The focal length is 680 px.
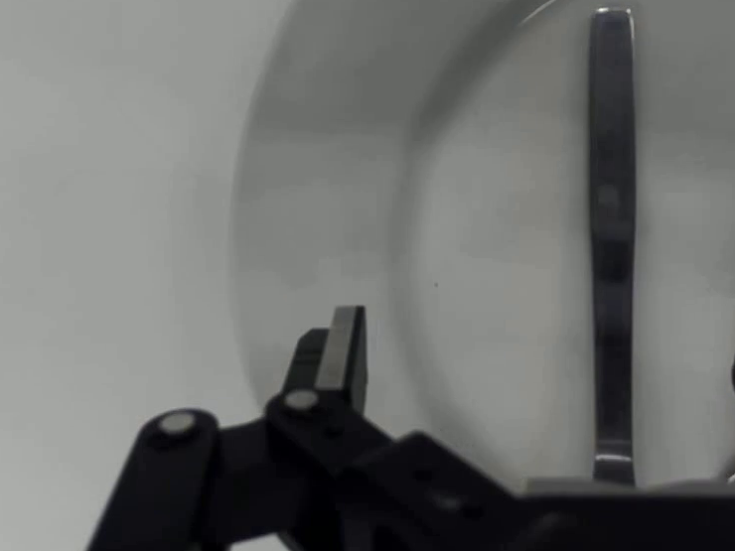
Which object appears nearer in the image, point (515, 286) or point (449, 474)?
point (449, 474)

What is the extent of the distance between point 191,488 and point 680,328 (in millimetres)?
136

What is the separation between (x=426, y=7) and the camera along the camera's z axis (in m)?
0.184

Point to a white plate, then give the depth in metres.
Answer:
[316,140], 0.197 metres

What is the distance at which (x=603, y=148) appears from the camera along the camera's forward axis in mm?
175

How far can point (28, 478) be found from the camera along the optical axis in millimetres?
230

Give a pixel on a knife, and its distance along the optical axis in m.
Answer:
(612,229), 0.177 m

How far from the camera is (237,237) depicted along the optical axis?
0.205 m

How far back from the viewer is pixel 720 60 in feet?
0.549

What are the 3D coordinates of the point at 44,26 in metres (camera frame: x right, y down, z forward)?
(-0.096, -0.075, 0.208)

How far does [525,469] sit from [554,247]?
6.4cm

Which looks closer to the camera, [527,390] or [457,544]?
[457,544]

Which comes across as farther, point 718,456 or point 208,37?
point 208,37

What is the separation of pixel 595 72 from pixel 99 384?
174 millimetres

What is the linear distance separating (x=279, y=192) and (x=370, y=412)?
0.071 meters

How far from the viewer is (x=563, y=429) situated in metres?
0.186

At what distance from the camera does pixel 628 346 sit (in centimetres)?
17.9

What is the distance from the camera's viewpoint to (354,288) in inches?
7.87

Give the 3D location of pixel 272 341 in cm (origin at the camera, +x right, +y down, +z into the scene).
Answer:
(-2.8, 1.9, 20.7)
